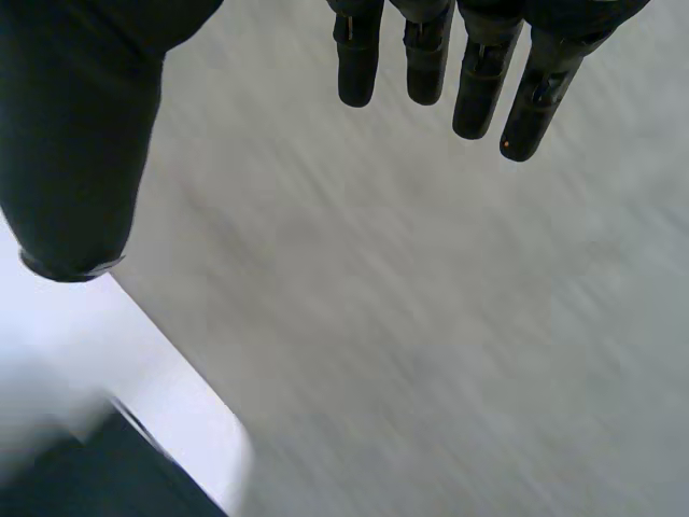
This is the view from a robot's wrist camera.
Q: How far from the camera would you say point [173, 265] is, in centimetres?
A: Depth: 57.9 centimetres.
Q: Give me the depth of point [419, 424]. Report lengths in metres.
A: 0.631 metres from the camera.
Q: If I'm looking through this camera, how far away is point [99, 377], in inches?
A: Roughly 17.7 inches from the viewpoint.
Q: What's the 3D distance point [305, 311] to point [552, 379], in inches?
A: Straight line: 14.6 inches.
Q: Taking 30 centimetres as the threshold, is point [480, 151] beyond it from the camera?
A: Yes.
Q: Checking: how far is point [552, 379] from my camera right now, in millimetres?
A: Looks like 608 millimetres.
